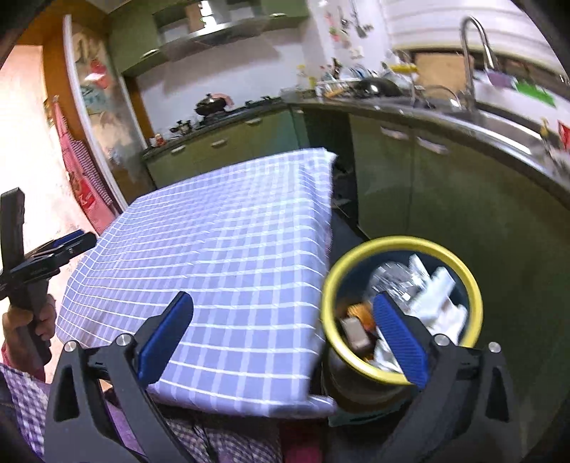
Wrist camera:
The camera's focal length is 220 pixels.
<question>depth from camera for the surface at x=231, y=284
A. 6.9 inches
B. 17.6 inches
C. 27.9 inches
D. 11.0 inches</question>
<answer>D. 11.0 inches</answer>
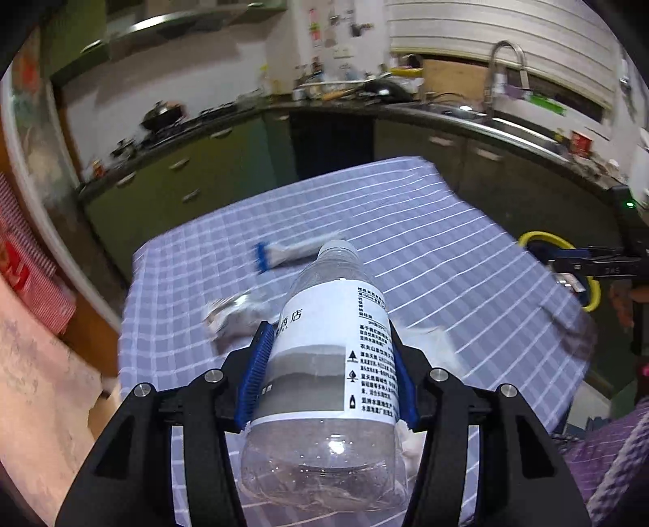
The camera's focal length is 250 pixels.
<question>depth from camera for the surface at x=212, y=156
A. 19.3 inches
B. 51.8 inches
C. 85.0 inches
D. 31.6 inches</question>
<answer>B. 51.8 inches</answer>
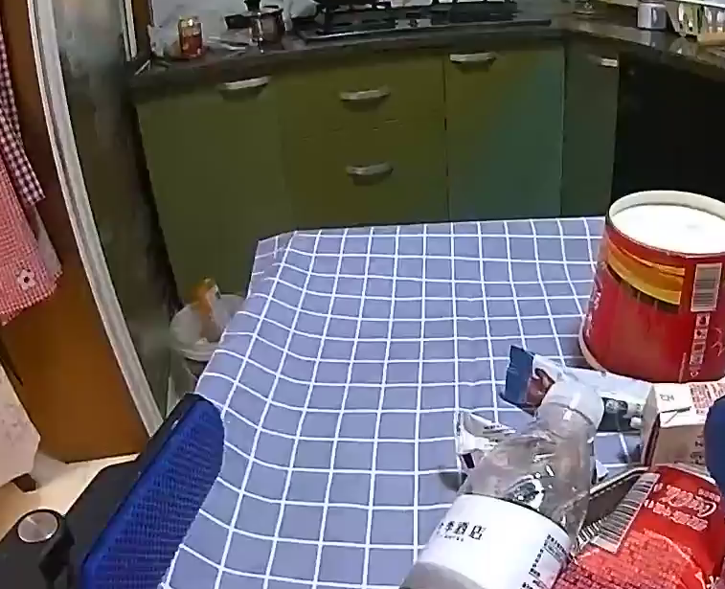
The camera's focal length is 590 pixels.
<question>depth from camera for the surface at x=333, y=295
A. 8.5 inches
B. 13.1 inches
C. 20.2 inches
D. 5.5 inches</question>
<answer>C. 20.2 inches</answer>
